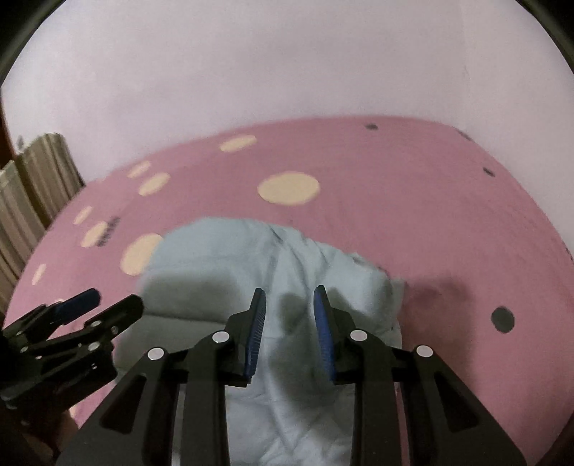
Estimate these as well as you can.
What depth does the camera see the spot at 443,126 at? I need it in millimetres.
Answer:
538
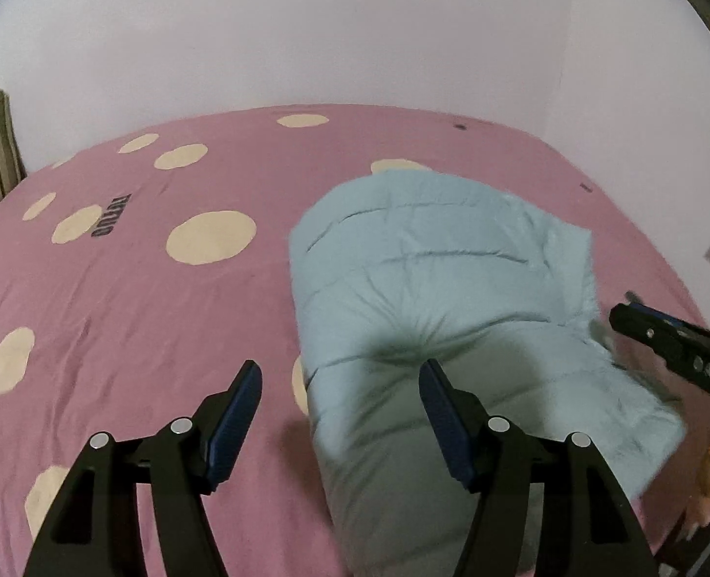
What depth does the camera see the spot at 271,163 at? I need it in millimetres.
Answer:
434
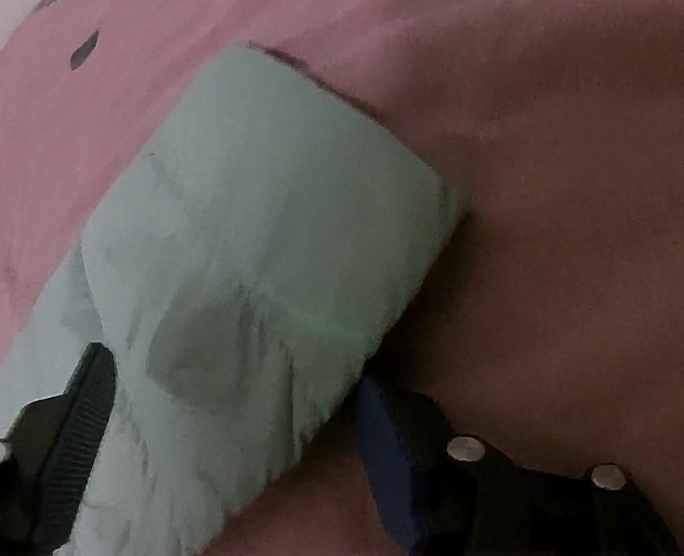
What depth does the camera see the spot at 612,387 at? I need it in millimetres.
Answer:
107
